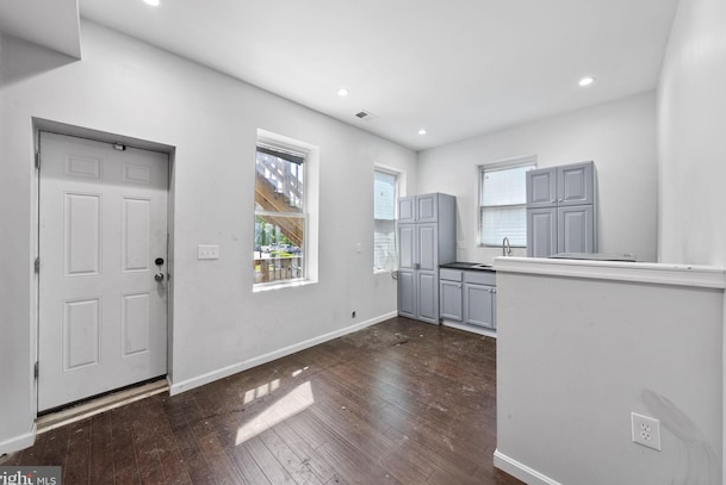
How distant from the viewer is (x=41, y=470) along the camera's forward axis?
5.23ft

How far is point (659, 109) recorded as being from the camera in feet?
9.15

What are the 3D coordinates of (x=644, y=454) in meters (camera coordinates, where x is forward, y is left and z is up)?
(1.24, -1.18, -0.89)

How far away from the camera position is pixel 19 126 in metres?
1.76

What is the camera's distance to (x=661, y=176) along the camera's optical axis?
108 inches

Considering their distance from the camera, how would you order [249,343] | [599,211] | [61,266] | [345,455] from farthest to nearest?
[599,211], [249,343], [61,266], [345,455]

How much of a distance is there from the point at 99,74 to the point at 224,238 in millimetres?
1469

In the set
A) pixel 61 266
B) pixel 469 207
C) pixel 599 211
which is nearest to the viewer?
pixel 61 266

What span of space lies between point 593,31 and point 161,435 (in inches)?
166

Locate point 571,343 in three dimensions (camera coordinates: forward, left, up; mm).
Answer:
(1409, -1006, -488)

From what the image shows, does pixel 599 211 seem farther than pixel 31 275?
Yes

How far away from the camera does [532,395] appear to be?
153cm

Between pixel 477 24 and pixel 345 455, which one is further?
pixel 477 24

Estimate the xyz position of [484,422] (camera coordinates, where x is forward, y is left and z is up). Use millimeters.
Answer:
(2046, -850, -1259)

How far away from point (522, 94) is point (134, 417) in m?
4.57

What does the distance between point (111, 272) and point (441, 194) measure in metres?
3.90

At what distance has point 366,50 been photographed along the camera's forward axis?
239 cm

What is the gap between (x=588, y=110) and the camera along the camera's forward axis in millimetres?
3469

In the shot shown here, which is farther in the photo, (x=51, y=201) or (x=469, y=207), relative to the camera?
(x=469, y=207)

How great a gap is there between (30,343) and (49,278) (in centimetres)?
46

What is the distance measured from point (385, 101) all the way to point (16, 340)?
3.62 meters

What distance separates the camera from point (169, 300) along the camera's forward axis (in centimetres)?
252

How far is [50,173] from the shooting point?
6.67 ft
